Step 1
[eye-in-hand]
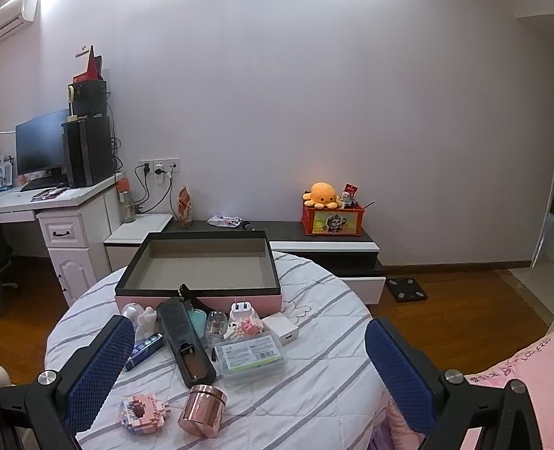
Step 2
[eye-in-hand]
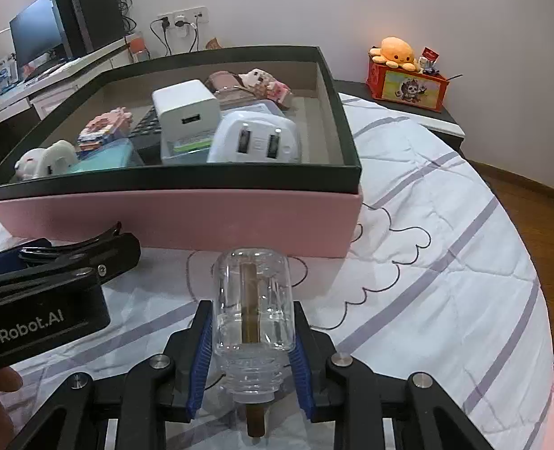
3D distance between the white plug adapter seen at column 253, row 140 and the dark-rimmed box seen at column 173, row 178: 0.040 m
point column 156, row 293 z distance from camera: 0.136 m
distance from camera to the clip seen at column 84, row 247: 0.109 m
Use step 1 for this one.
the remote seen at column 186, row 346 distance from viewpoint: 0.340 m
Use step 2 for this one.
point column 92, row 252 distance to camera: 0.105 m
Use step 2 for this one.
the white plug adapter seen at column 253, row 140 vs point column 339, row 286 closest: the white plug adapter seen at column 253, row 140
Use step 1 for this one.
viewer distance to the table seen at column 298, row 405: 0.290 m
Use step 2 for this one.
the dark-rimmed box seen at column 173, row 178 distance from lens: 0.118 m
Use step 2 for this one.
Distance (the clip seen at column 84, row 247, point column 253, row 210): 0.085 m
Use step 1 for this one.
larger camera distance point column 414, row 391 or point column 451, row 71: point column 451, row 71
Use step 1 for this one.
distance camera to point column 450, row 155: 1.655 m
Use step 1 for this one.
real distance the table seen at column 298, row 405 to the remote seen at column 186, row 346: 0.171 m
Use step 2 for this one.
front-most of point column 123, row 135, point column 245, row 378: point column 245, row 378
